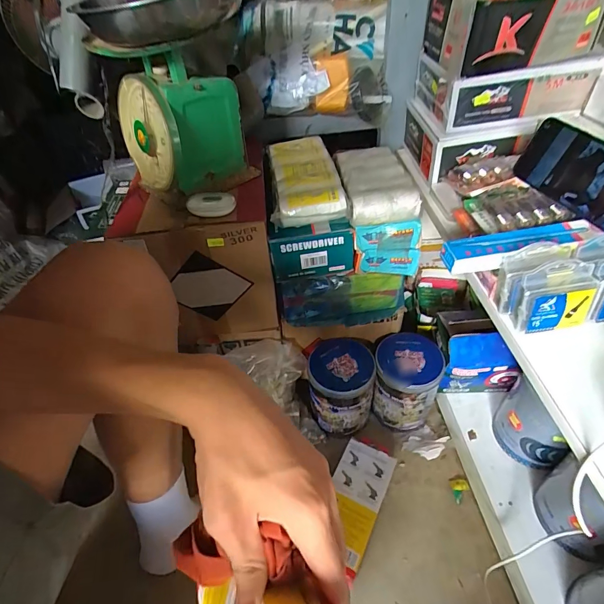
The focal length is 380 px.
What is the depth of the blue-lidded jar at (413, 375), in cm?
68.5
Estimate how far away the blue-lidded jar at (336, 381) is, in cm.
68.4
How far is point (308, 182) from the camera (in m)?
0.56
